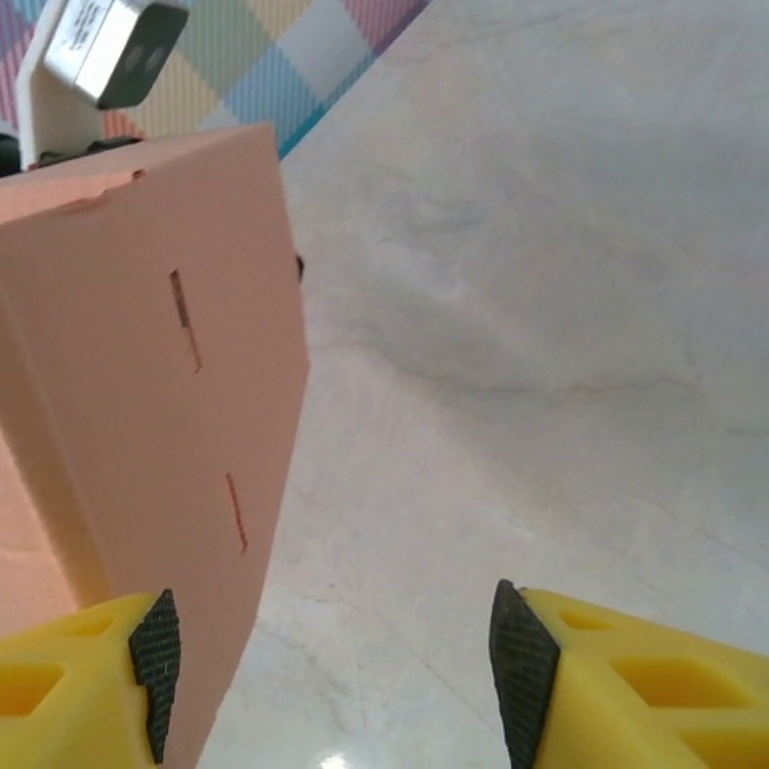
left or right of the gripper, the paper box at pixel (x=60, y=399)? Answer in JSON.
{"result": "left"}
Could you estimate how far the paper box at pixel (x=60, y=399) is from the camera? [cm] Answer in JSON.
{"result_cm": 11}
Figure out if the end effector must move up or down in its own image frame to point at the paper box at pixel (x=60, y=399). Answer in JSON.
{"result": "up"}
